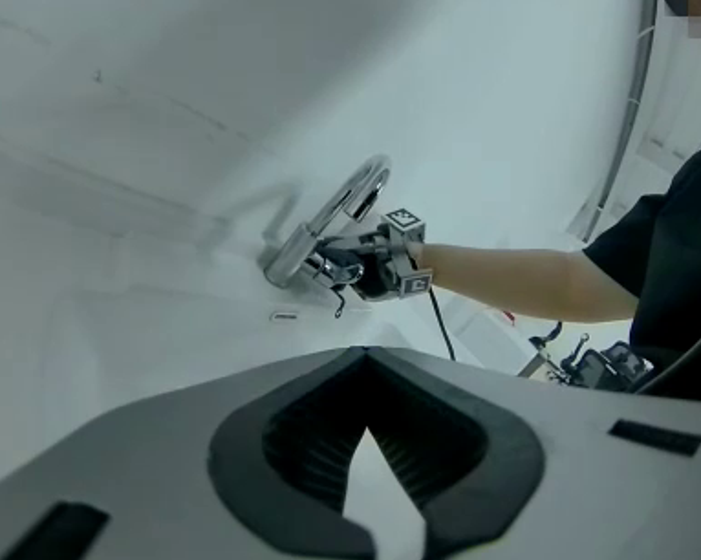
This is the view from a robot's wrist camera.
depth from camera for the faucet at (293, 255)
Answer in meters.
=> 0.428 m.
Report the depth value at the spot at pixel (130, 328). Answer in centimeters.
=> 26.8 cm.
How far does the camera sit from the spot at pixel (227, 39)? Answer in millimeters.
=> 223 mm.
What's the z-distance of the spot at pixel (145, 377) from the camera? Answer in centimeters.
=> 27.8 cm.
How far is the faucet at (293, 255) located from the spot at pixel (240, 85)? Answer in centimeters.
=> 25.5 cm.
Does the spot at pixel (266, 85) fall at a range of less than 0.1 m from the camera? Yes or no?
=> No.
